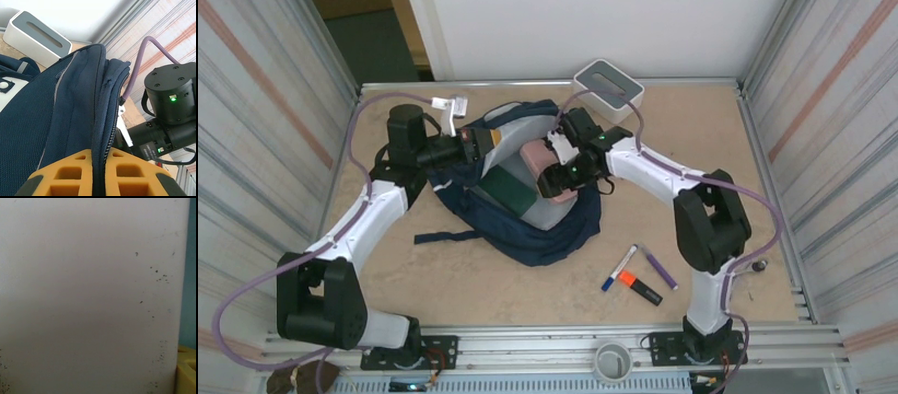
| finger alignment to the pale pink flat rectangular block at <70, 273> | 0.4 cm to the left and 4.8 cm up. |
